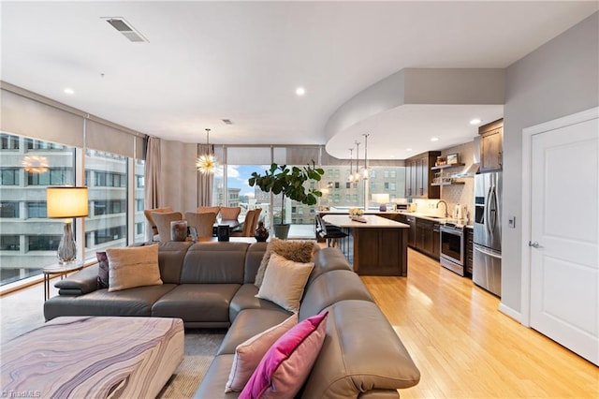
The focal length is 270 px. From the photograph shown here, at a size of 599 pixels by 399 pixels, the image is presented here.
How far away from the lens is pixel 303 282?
7.90 feet

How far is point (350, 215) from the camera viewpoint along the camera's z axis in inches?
233

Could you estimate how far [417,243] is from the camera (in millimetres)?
6609

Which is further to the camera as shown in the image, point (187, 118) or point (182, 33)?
point (187, 118)

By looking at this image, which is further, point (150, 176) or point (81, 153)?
point (150, 176)

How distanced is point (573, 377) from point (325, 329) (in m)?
2.38

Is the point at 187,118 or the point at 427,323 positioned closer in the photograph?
the point at 427,323

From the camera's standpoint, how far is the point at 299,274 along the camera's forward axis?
2418mm

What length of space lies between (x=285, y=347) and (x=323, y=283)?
108 cm

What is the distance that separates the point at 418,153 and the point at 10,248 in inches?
323

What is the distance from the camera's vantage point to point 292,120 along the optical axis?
552cm

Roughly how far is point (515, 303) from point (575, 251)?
992 mm

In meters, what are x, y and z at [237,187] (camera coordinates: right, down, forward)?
(-1.91, -0.36, 8.34)

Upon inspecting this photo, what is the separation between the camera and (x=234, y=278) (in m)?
3.06

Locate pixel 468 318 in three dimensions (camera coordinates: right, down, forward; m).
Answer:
(1.96, 1.38, 3.15)

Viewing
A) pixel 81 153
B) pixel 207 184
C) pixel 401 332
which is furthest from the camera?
pixel 207 184

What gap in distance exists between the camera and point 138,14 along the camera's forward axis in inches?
90.1

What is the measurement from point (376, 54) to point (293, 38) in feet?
3.05

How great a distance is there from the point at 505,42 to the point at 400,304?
314 cm

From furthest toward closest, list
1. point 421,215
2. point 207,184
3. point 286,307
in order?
point 207,184, point 421,215, point 286,307

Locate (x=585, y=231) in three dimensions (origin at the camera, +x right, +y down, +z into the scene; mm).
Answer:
(2532, 286, 2406)

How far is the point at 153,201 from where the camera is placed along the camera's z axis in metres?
7.04

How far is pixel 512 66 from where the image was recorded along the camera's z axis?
10.4 ft
